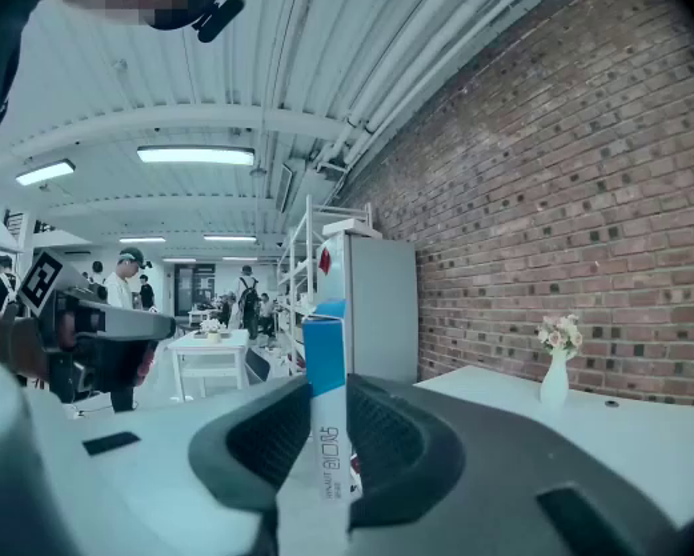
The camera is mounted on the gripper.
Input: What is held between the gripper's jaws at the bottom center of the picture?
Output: It is a slim blue and white box with printed writing on it.
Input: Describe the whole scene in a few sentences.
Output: A gripper holds a slim blue and white box in a large indoor workspace with a white ceiling and bright rectangular lights. A brick wall runs along the right side, and people and white tables can be seen in the background on the left.
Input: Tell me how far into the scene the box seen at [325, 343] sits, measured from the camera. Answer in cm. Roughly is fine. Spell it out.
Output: Ten centimetres.
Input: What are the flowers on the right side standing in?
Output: A white vase.
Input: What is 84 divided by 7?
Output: 84 divided by 7 is 12.
